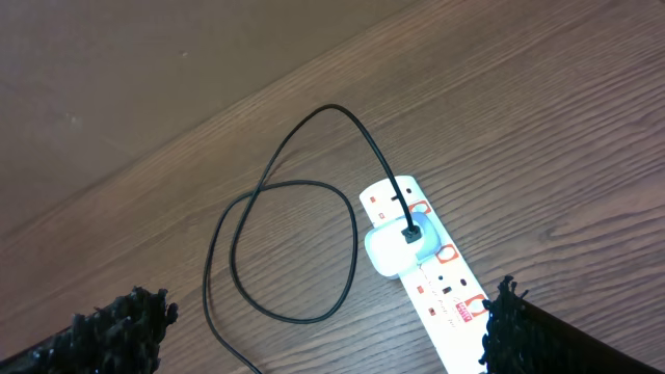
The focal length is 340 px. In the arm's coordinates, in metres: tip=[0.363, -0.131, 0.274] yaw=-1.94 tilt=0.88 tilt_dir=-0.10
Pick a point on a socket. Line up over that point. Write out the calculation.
Socket: at (440, 277)
Spot straight below the gripper: (413, 325)
Gap right in the image ≈ 0.032 m
Gap up in the image ≈ 0.043 m
Image right, in the arm's axes = (cos(yaw), sin(yaw)) = (cos(-1.94), sin(-1.94)) = (-0.361, -0.933)
Image up, in the arm's axes = (-sin(yaw), cos(yaw)) = (0.933, -0.361)
Move = gap right × image right + gap up × image up = 0.032 × (-0.361, -0.933) + 0.043 × (0.933, -0.361) = (0.029, -0.045) m
New position = tip + move = (0.363, -0.131) + (0.029, -0.045) = (0.392, -0.176) m
Length of the move = √(0.029² + (-0.045)²) = 0.054 m
Lined up before the move (within 0.02 m)? 0.054 ≥ 0.02, so no
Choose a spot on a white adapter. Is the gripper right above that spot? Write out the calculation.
White adapter: at (390, 247)
Spot straight below the gripper: (413, 325)
Gap right in the image ≈ -0.012 m
Gap up in the image ≈ 0.069 m
Image right, in the arm's axes = (cos(yaw), sin(yaw)) = (cos(-1.94), sin(-1.94)) = (-0.361, -0.933)
Image up, in the arm's axes = (-sin(yaw), cos(yaw)) = (0.933, -0.361)
Move = gap right × image right + gap up × image up = -0.012 × (-0.361, -0.933) + 0.069 × (0.933, -0.361) = (0.069, -0.014) m
New position = tip + move = (0.363, -0.131) + (0.069, -0.014) = (0.432, -0.145) m
Length of the move = √(0.069² + (-0.014)²) = 0.070 m
Lined up (within 0.02 m)? 0.070 ≥ 0.02, so no
